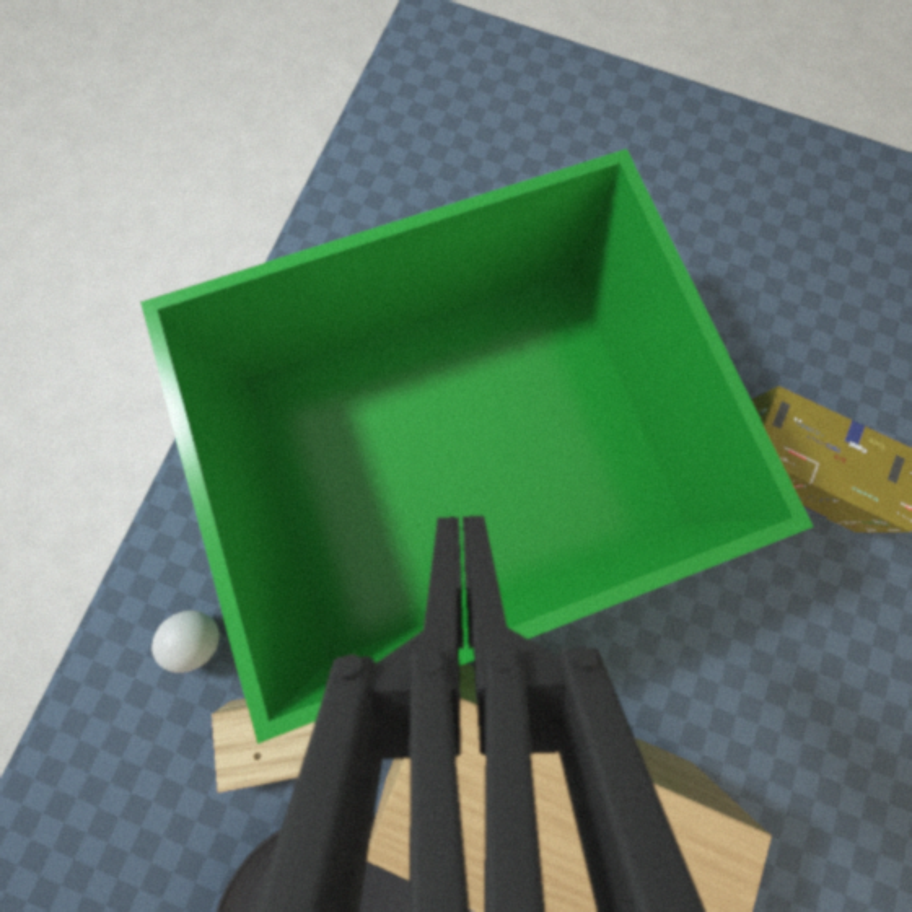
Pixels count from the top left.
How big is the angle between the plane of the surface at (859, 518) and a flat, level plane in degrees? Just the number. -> 90
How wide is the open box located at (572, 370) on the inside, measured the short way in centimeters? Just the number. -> 22.5
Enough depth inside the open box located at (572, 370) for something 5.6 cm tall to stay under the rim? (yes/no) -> Yes.
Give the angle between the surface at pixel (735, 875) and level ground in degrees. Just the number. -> 0
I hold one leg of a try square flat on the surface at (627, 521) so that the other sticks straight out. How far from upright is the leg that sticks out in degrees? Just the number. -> 0
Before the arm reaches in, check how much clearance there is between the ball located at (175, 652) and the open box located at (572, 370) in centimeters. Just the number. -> 5.8
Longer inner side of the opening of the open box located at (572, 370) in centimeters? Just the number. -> 28.2
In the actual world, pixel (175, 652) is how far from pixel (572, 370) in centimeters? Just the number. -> 34.7
